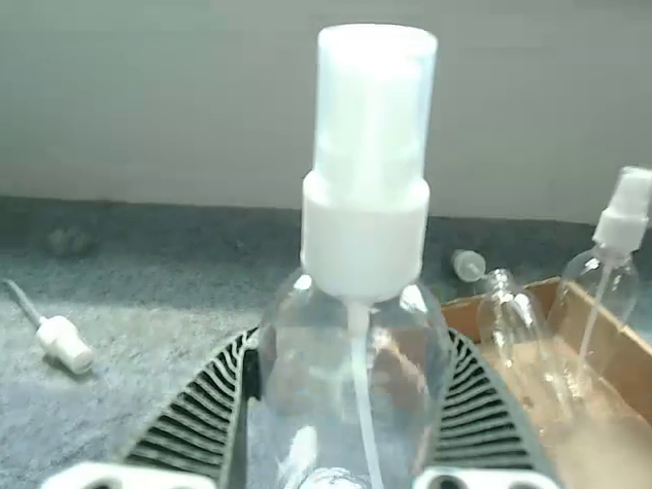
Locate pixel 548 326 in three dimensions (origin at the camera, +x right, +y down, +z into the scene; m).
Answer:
(0.143, 0.053, 0.296)

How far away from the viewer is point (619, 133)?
437mm

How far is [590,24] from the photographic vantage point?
39.1 cm

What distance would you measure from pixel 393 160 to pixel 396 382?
48mm

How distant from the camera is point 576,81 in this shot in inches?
16.41

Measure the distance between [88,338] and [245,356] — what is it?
0.937ft

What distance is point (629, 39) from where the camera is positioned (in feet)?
1.293

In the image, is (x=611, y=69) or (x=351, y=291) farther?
(x=611, y=69)

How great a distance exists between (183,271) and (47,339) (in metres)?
0.121

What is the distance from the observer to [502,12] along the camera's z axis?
1.293 ft

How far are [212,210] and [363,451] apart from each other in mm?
432

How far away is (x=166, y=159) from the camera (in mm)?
493

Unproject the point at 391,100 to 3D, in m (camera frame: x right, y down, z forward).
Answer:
(0.010, -0.022, 0.072)

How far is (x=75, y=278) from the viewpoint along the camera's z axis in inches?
16.02

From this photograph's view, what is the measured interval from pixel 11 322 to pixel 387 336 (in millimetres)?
368

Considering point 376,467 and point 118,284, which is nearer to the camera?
point 376,467

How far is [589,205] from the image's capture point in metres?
0.479

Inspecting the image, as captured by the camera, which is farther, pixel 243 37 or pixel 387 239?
pixel 243 37

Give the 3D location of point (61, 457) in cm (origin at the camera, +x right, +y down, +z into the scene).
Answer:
(-15.1, 12.2, 26.9)

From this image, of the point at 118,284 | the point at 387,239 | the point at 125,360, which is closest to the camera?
the point at 387,239

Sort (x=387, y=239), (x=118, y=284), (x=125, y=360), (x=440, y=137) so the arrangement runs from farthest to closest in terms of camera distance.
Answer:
(x=440, y=137) → (x=118, y=284) → (x=125, y=360) → (x=387, y=239)

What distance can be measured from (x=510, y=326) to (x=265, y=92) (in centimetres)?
30.6

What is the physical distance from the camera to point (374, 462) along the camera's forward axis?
0.344ft
